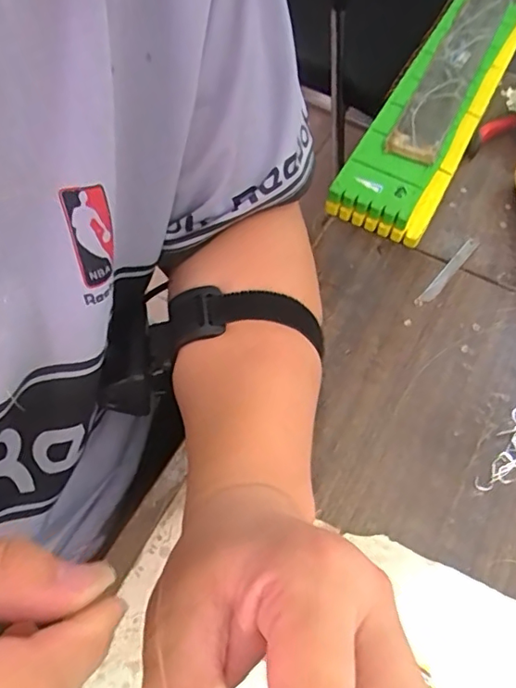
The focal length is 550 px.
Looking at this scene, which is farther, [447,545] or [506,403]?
[506,403]

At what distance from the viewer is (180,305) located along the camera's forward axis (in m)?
0.32

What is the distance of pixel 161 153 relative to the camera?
288 millimetres

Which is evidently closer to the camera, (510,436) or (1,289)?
(1,289)

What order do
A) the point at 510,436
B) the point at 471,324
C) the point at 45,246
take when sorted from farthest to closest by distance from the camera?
the point at 471,324, the point at 510,436, the point at 45,246

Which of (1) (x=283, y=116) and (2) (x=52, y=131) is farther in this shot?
(1) (x=283, y=116)

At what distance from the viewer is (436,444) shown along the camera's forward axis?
1.153 feet

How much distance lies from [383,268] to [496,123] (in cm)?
19.4

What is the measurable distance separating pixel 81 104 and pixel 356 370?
0.755 ft

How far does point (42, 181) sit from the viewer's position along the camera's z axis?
0.25 m

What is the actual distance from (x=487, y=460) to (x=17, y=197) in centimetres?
30.3

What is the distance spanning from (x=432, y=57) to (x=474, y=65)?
40 millimetres

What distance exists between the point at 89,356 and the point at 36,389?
33 mm

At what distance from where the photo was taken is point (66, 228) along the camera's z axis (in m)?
0.26

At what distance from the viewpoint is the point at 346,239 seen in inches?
17.14

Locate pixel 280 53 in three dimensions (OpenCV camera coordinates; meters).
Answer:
(0.013, -0.166, 0.317)

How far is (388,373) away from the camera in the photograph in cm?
37.3

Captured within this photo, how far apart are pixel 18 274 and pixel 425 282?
28.6cm

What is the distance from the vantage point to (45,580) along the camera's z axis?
6.70 inches

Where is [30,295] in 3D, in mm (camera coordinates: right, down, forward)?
(-110, -23, 270)

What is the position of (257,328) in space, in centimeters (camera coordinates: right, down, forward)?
(0.0, -0.9, 30.2)

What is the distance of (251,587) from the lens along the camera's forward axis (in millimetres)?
175

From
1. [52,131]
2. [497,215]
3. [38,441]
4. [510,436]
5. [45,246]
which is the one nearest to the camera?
[52,131]
